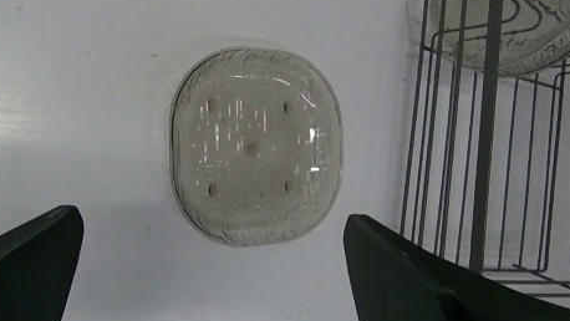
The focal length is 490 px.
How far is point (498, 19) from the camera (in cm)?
33.7
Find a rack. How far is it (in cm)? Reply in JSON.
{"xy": [513, 173], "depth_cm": 50.1}
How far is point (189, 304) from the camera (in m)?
0.352
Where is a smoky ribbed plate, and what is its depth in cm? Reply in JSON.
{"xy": [256, 151], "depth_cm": 37.4}
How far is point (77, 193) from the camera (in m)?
0.317
